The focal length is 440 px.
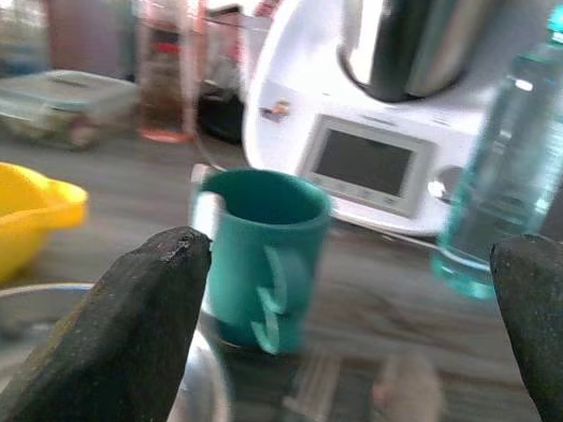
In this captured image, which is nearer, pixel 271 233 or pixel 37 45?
pixel 271 233

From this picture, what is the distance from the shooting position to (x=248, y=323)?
0.238m

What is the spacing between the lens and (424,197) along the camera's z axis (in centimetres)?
41.2

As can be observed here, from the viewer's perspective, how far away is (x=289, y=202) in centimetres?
28.6

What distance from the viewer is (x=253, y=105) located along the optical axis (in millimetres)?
478

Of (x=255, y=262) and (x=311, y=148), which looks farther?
(x=311, y=148)

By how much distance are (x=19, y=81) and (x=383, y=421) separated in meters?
0.524

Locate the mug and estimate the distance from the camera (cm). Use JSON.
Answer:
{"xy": [268, 253], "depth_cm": 21.8}

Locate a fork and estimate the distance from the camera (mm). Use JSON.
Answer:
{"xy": [307, 402], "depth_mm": 233}

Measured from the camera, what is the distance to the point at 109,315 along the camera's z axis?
0.063 meters

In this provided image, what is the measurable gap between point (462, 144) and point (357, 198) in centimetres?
12.0

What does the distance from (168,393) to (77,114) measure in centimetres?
47.5

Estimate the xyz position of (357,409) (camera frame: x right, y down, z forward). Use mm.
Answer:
(41, 109, 235)

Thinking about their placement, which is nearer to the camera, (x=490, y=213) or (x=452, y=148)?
(x=490, y=213)

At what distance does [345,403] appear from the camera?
0.778 ft

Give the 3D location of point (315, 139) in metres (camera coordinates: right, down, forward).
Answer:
(0.035, -0.075, 0.452)

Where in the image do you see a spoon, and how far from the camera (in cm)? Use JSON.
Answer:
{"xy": [408, 412], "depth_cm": 22.2}

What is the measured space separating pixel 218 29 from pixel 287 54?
6.80 inches

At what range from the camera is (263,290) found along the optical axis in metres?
0.226

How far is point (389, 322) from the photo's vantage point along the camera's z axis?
0.310 m
